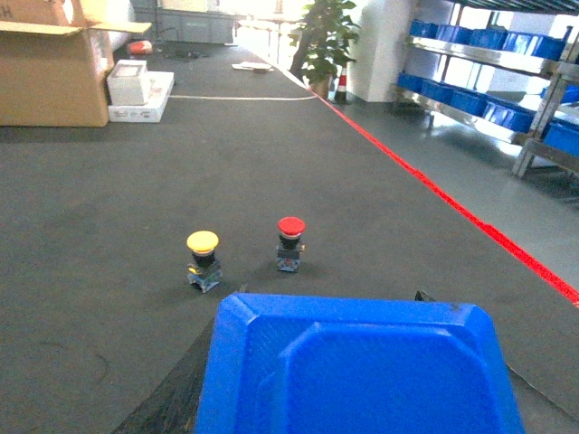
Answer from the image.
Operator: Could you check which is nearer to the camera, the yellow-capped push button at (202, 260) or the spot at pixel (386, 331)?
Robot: the spot at pixel (386, 331)
